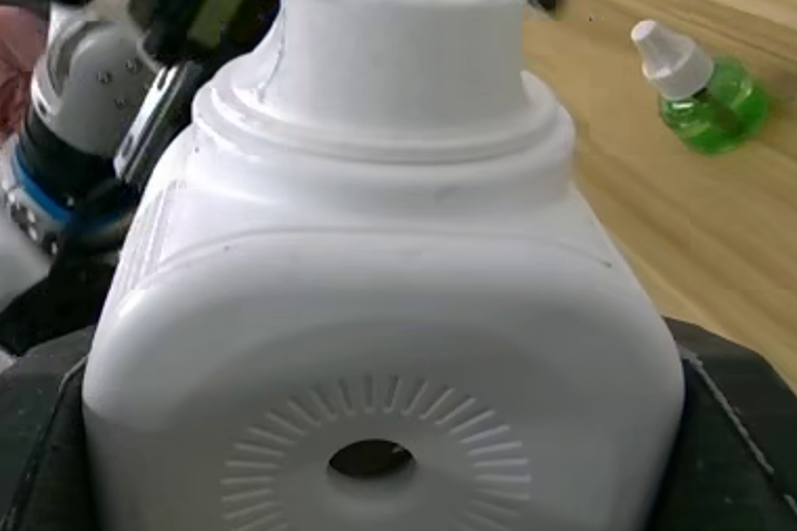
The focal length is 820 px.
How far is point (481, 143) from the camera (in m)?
0.071
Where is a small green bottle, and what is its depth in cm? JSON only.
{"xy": [714, 103], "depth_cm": 40.5}
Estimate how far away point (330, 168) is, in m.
0.070
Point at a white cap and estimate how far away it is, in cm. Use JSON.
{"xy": [676, 66], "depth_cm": 40.0}
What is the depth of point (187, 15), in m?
0.199
